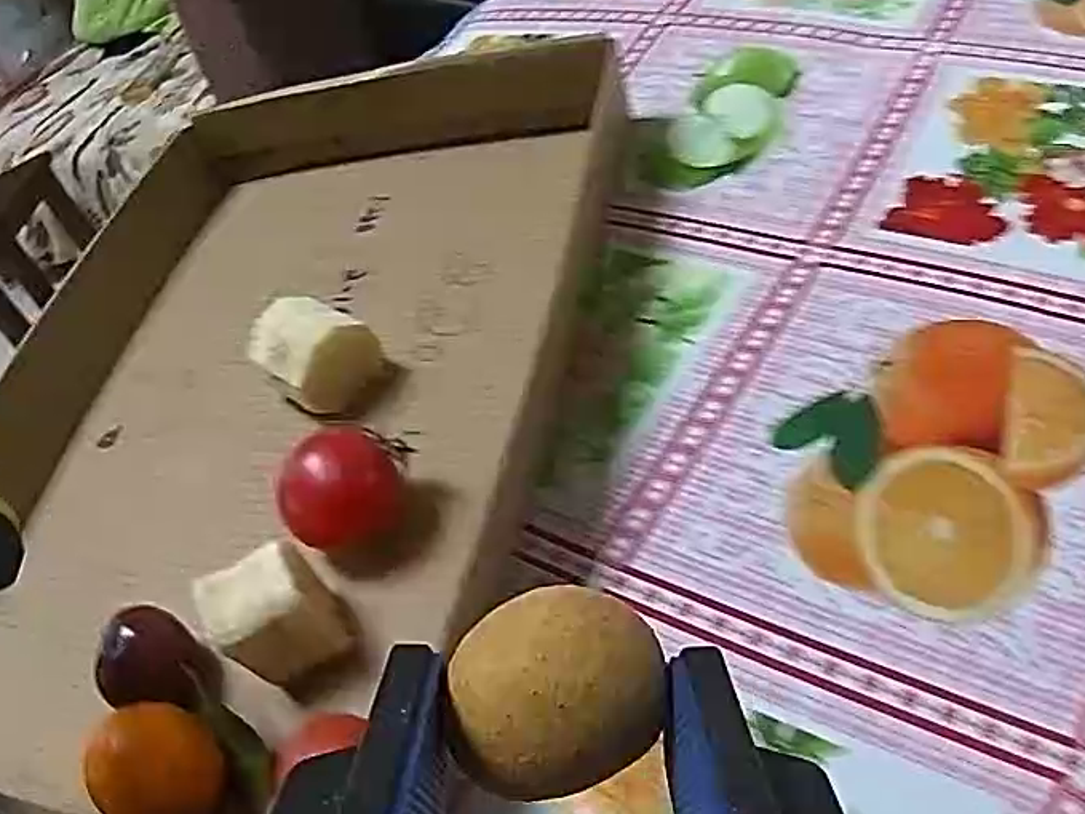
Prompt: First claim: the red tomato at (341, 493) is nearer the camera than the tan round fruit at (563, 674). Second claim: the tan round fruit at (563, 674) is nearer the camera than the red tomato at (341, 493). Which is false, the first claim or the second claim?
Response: the first claim

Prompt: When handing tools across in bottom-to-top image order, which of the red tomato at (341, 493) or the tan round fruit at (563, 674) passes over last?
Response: the red tomato

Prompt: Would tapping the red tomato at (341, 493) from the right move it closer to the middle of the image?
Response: no

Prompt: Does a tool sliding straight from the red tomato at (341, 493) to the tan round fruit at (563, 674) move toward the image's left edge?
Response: no

